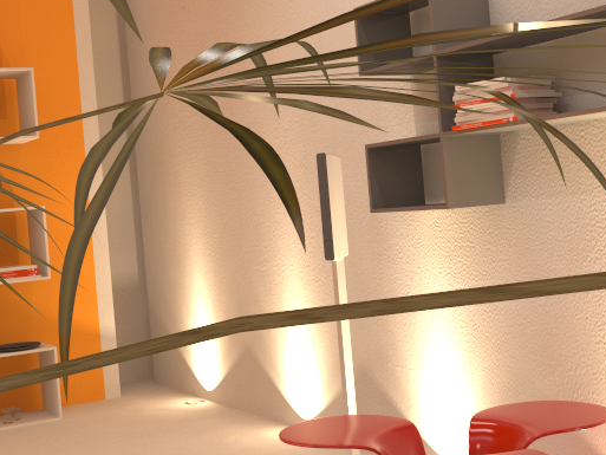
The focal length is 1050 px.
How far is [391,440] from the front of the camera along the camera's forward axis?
304cm

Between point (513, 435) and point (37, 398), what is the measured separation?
393 cm

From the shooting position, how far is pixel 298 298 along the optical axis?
5121 mm

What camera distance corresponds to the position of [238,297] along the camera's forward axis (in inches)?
225

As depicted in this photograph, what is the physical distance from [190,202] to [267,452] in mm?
1872

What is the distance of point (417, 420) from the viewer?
4330mm

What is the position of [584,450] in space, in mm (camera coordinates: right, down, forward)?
(925, 735, 3512)

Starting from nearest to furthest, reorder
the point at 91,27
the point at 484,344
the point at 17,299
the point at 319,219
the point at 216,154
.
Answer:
the point at 484,344 < the point at 319,219 < the point at 216,154 < the point at 17,299 < the point at 91,27

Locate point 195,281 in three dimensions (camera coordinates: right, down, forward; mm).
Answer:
(-639, 321, 6201)

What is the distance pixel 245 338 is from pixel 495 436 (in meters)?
2.77

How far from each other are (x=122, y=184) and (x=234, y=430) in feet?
7.75

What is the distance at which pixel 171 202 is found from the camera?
6.42 meters

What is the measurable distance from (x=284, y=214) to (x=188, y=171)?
1172mm

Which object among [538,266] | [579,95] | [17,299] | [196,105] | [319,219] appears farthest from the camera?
[17,299]

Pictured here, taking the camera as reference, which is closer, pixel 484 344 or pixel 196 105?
pixel 196 105

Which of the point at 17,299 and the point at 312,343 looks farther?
the point at 17,299

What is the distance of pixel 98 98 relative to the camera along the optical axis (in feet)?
22.9

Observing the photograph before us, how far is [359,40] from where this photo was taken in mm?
4013

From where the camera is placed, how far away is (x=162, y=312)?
6707 millimetres

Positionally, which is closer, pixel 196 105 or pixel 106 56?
pixel 196 105

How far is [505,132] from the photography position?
3707 millimetres

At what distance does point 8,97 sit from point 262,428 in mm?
2529

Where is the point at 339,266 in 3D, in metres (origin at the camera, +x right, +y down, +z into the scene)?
(0.15, 0.16, 4.35)
